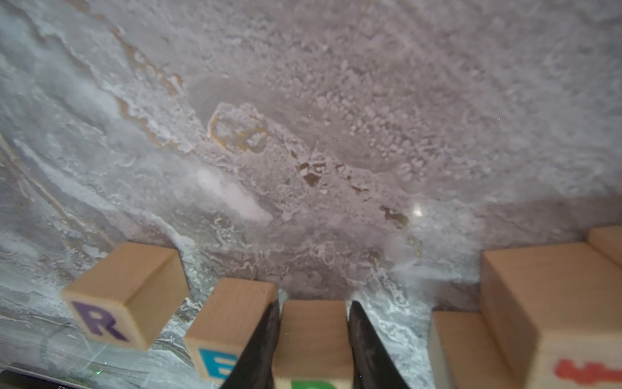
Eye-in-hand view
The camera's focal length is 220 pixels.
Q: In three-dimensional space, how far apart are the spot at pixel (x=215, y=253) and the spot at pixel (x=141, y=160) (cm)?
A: ~4.8 centimeters
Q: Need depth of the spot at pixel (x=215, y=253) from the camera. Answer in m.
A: It's about 0.104 meters away.
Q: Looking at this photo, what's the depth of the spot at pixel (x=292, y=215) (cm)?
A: It's 8.8 centimeters away.
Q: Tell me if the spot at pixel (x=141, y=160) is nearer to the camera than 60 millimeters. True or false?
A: false
